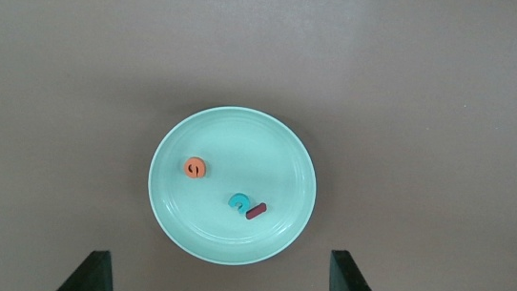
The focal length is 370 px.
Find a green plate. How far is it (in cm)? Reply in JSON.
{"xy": [254, 156], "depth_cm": 44.7}
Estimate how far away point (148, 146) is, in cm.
45.4
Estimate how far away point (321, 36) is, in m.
0.426
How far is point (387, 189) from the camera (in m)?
0.459
